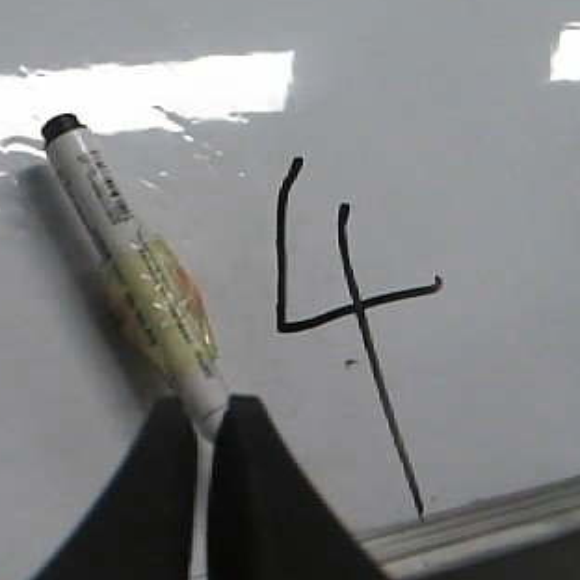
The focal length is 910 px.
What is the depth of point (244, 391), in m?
0.31
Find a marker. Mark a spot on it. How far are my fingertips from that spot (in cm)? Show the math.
Where the fingertips would meet: at (206, 463), depth ≈ 11.6 cm
Marker: at (153, 294), depth ≈ 27.7 cm
Forward = object depth - fingertip depth = 27.7 - 11.6 = 16.1 cm
Right of the fingertips ≈ -1.7 cm
Down from the fingertips ≈ -0.5 cm
Total distance = √(forward² + right² + down²) = √(16.1² + (-1.7)² + (-0.5)²) = 16.2 cm
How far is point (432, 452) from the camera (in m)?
0.32
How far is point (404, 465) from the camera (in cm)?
31.9
